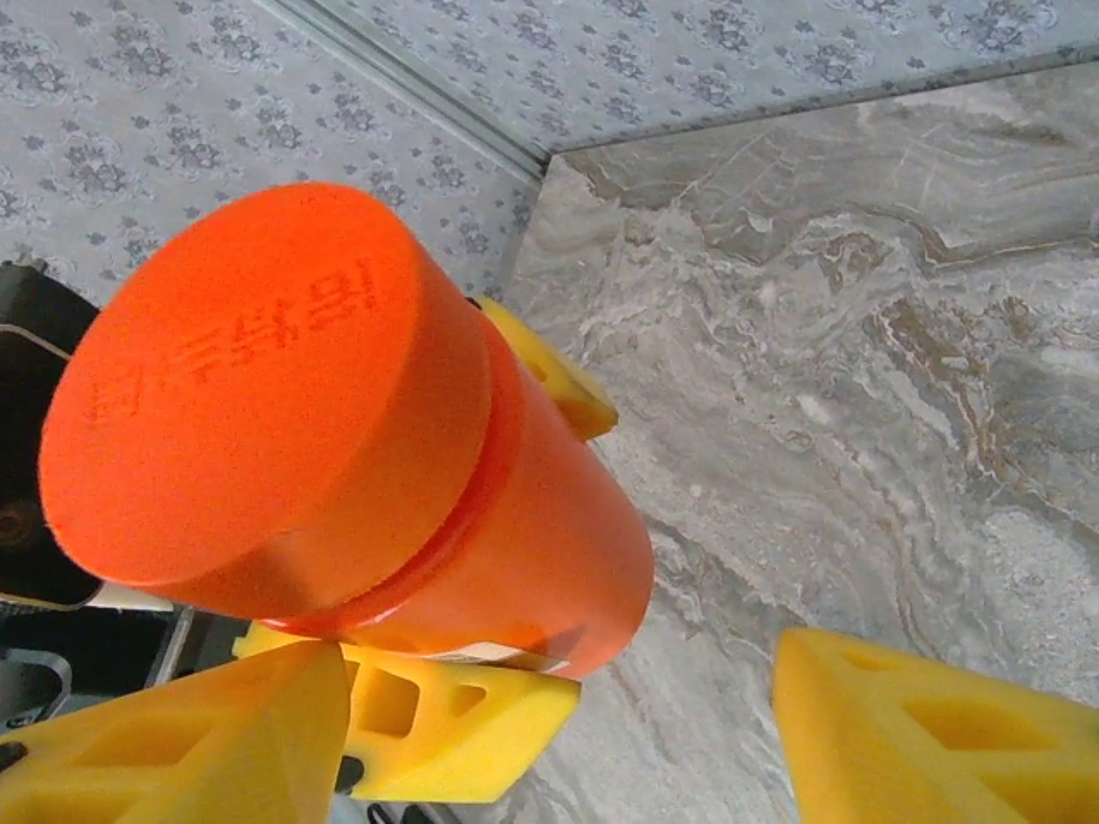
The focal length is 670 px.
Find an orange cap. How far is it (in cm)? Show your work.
Position in the image: (268, 419)
Opposite edges: (108, 580), (428, 259)
Apparent size = √((428 − 108)² + (580 − 259)²) = 453 px
Real size ≈ 4.5 cm
Depth = focal length × real size / apparent size = 670 × 4.5 / 453 = 6.7 cm
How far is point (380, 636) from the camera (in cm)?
8.7
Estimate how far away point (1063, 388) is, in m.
0.386
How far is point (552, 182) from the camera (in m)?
0.819
